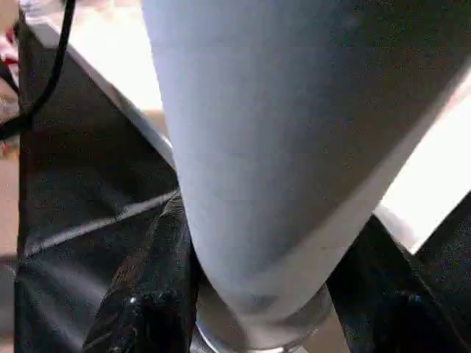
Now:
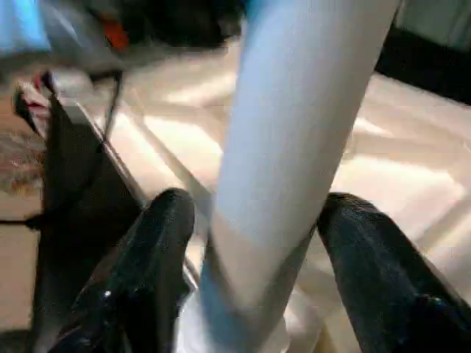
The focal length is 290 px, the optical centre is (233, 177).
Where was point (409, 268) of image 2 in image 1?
on the gripper
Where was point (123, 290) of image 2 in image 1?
on the gripper
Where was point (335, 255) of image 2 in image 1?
on the gripper
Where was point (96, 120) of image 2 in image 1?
[77, 40]
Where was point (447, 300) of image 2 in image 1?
on the gripper
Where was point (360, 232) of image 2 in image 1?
on the gripper
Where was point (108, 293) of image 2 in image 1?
on the gripper
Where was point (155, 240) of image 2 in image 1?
on the gripper
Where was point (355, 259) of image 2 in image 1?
on the gripper
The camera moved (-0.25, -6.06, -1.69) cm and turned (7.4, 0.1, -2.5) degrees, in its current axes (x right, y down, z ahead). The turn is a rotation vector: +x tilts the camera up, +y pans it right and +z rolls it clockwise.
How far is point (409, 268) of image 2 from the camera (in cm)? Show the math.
Match in image 1: it moves with the camera, so can't triangulate
Estimated depth: about 6.2 cm
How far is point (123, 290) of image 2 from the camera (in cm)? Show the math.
Match in image 1: it moves with the camera, so can't triangulate
Estimated depth: about 5.8 cm
